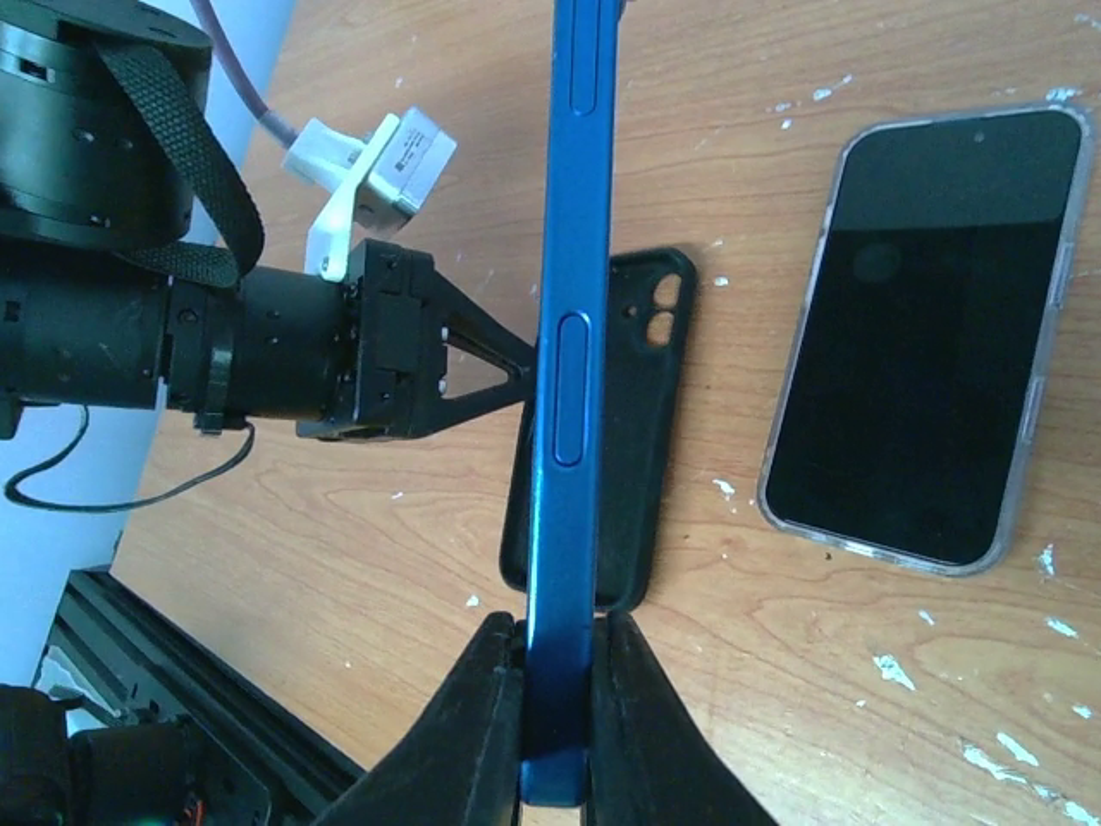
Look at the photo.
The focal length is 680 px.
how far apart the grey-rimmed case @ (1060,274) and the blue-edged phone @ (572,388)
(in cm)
19.5 cm
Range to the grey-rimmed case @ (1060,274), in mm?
195 mm
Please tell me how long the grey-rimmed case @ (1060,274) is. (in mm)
152 mm
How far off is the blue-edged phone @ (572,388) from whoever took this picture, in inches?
2.9 in
